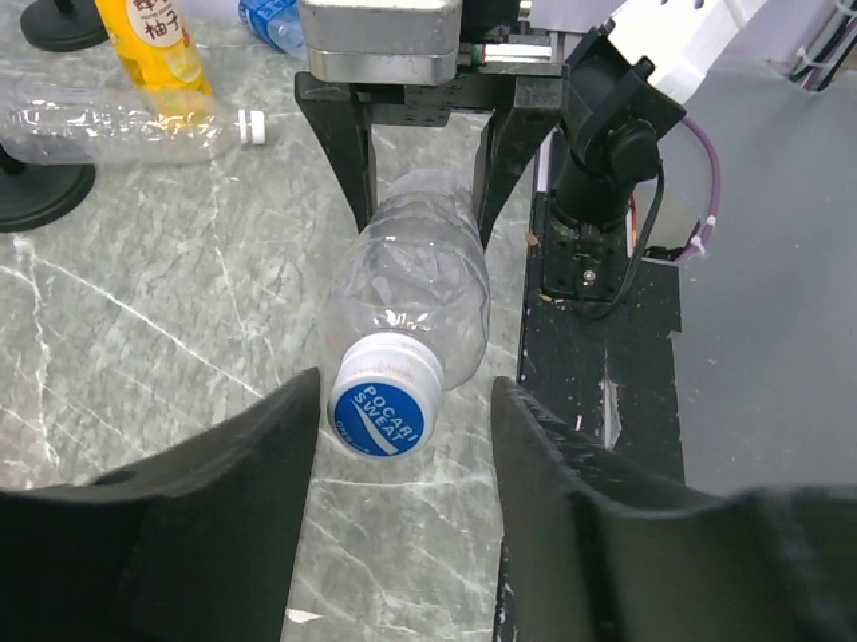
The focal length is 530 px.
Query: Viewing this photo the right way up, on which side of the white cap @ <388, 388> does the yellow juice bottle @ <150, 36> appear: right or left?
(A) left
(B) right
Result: A
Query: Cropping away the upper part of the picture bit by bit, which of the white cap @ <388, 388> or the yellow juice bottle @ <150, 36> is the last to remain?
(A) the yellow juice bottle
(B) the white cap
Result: B
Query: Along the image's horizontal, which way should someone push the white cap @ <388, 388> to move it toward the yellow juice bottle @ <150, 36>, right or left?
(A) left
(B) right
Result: A
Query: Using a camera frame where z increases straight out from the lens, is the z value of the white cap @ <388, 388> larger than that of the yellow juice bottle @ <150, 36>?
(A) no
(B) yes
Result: A
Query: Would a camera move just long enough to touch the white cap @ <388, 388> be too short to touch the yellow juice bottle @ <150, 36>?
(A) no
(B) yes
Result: B
